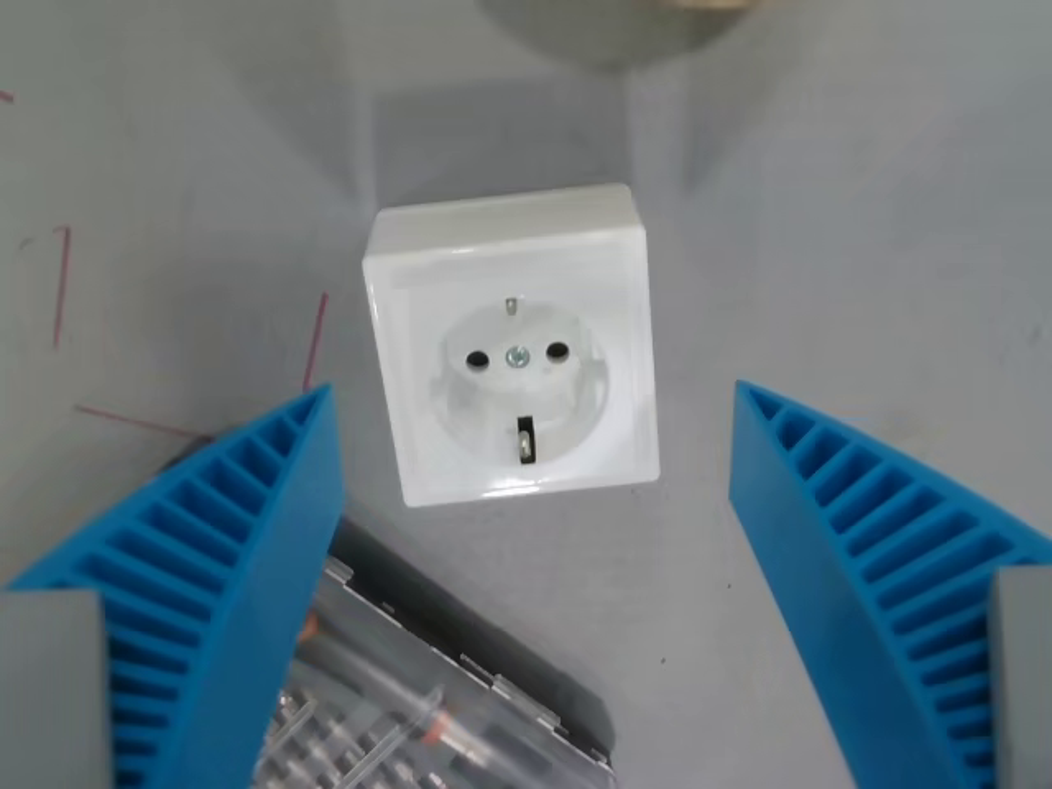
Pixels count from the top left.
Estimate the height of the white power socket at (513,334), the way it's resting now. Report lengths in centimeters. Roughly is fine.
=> As it sits, the white power socket at (513,334) is 5 centimeters tall.
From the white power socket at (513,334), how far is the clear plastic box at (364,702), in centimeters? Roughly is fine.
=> The distance separating the white power socket at (513,334) and the clear plastic box at (364,702) is roughly 13 centimeters.
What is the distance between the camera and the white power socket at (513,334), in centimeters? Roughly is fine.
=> Along the camera's viewing axis, the white power socket at (513,334) is 23 centimeters out.
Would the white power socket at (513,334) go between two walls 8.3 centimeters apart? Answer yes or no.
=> yes
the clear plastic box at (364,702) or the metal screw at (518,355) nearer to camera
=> Of the clear plastic box at (364,702) and the metal screw at (518,355), nearest the camera position is the metal screw.
